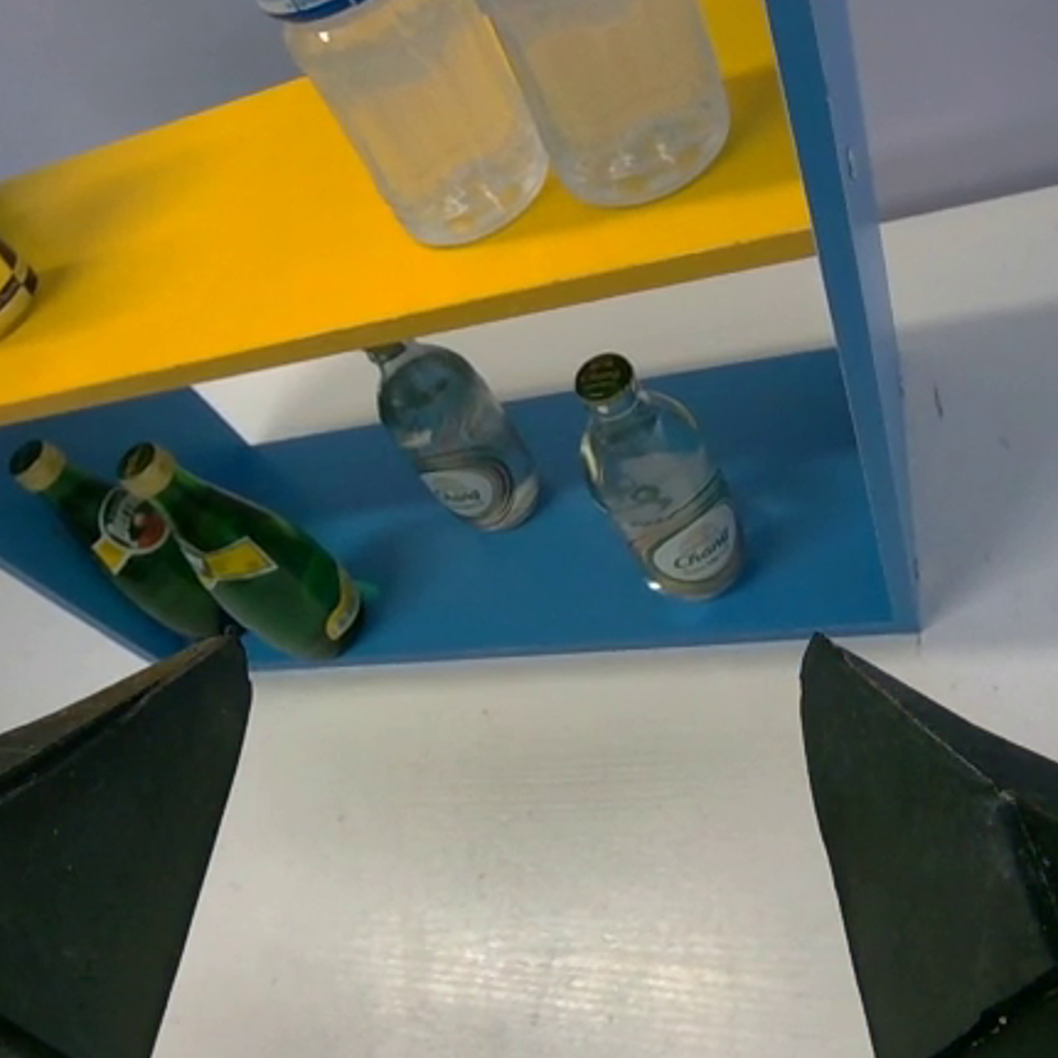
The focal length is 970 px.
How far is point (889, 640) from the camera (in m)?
0.502
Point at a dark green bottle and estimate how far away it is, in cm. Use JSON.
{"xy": [269, 574], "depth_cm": 55.4}
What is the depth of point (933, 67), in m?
0.588
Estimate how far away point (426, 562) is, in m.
0.638
